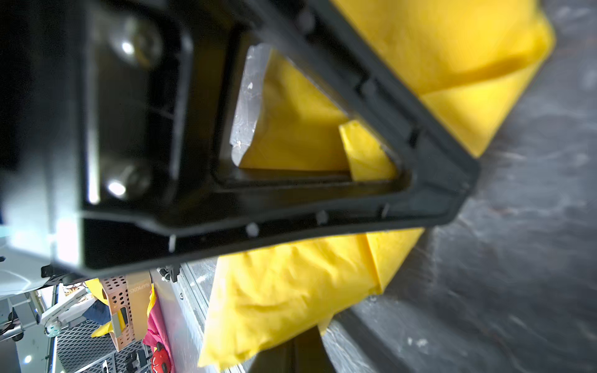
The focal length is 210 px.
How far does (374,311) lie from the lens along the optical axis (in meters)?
0.08

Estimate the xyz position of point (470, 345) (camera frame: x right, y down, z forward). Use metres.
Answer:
(0.049, 0.043, 0.057)

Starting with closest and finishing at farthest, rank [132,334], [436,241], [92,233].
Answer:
[92,233]
[436,241]
[132,334]

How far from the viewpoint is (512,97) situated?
0.143 ft

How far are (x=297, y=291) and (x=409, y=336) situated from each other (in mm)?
41

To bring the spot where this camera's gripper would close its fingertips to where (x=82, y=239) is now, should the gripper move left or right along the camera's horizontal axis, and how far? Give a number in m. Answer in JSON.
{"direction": "left", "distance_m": 0.034}

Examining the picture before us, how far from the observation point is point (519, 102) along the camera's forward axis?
0.04 meters

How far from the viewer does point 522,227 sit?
0.154ft

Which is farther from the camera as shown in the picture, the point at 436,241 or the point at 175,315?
the point at 175,315

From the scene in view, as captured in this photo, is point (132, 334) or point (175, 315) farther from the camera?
point (132, 334)

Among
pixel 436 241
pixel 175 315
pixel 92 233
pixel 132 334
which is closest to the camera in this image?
pixel 92 233

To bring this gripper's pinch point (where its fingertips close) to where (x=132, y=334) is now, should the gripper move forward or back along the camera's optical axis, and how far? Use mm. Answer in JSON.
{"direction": "forward", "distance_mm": 529}

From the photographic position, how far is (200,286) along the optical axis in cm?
25.1

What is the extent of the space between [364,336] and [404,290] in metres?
0.03

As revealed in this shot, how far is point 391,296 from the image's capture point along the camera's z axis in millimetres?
73

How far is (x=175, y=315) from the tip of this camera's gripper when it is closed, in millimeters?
438

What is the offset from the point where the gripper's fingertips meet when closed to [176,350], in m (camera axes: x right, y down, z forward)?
(-0.258, 0.305, 0.367)

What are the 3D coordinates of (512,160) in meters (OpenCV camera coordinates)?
(0.049, -0.004, 0.047)

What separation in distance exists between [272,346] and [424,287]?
0.05m

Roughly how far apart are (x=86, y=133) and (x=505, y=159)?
0.08 m

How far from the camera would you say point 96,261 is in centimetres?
3.7

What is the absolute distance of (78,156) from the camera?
3.1 cm

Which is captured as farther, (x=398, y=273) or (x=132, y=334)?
(x=132, y=334)

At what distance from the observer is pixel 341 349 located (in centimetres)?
9.4

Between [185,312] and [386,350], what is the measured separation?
1.165ft

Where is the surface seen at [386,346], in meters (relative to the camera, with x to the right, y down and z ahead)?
(0.034, 0.058, 0.077)

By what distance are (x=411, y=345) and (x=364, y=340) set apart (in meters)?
0.02
